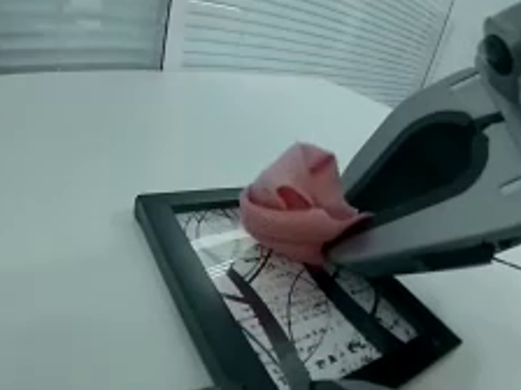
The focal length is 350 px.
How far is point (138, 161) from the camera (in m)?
0.256
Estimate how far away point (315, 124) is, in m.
0.453
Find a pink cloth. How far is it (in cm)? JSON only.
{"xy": [296, 207], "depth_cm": 15.5}
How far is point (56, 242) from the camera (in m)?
0.164
